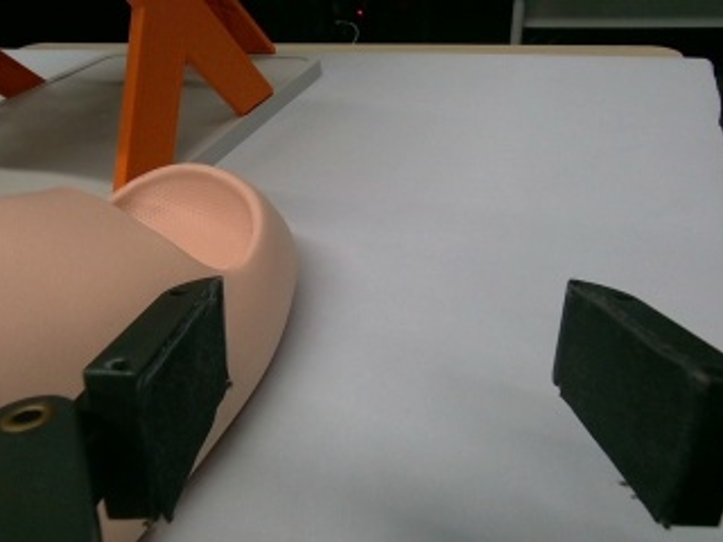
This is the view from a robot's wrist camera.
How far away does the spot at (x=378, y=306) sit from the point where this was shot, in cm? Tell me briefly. Roughly 18.6 centimeters from the viewpoint.
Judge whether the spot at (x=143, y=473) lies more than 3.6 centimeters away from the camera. yes
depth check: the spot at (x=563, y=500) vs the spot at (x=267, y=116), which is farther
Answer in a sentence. The spot at (x=267, y=116) is further.
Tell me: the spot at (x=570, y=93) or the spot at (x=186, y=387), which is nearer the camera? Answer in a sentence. The spot at (x=186, y=387) is nearer.
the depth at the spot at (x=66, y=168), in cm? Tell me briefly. Depth: 28.5 centimeters.
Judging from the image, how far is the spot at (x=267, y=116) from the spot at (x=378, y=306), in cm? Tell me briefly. Approximately 19.8 centimeters.
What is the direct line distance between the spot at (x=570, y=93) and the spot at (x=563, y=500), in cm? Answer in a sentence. The distance is about 26.5 centimeters.
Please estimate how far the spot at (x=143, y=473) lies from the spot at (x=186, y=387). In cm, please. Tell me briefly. roughly 1.4 centimeters
